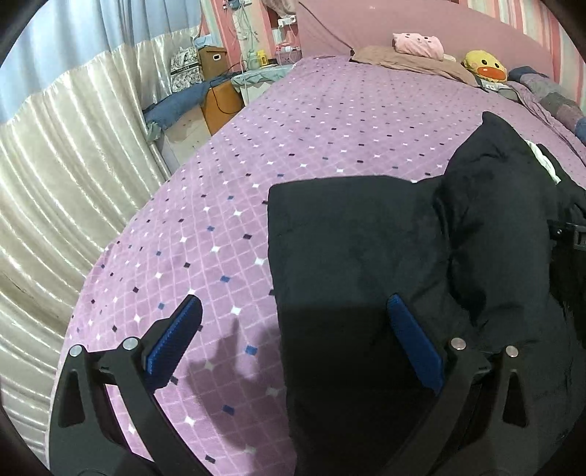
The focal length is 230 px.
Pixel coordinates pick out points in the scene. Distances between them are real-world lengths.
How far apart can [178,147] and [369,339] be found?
1.410 meters

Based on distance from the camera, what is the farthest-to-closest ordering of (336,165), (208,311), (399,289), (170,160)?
(170,160)
(336,165)
(208,311)
(399,289)

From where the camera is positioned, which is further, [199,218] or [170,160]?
[170,160]

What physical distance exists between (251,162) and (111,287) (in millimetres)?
269

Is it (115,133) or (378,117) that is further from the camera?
(115,133)

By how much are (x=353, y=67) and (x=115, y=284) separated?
1.055 m

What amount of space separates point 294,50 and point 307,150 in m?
1.374

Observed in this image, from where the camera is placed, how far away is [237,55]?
134.7 centimetres

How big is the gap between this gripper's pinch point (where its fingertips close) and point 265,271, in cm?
7.4

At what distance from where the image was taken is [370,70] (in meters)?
0.711

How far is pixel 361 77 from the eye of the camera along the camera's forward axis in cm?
64.0

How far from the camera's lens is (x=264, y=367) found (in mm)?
142

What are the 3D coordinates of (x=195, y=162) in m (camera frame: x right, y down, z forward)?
(-0.187, -0.135, 0.392)

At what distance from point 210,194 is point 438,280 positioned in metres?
0.279

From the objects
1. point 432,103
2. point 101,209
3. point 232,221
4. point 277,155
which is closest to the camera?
point 232,221

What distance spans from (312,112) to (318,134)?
0.115 metres

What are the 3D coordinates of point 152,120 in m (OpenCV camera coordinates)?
(-0.757, -0.610, 0.939)

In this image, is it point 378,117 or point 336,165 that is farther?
point 378,117

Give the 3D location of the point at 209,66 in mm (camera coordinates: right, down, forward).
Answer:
(-609, -1220, 1238)

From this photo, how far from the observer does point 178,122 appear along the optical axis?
1104mm

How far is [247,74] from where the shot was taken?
1216 millimetres

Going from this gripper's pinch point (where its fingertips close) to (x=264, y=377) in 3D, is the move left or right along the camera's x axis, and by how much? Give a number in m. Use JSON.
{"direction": "left", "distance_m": 0.020}

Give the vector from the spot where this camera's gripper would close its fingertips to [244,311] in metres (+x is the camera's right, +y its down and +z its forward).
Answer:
(-0.039, 0.029, 0.045)

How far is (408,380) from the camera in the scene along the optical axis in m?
0.096

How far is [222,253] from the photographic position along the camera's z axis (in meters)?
0.220

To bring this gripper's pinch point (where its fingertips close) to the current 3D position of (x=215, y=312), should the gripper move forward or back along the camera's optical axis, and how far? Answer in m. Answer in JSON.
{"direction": "forward", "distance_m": 0.046}

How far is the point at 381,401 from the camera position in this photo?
9.4cm
